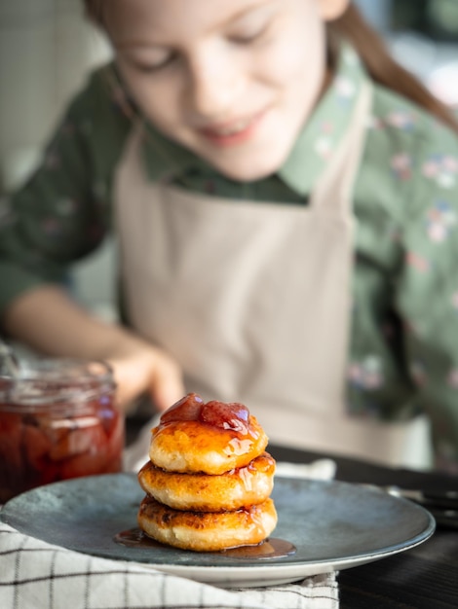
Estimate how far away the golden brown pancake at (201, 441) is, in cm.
56.5
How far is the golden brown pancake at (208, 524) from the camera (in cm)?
56.3
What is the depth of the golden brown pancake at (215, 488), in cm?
56.5
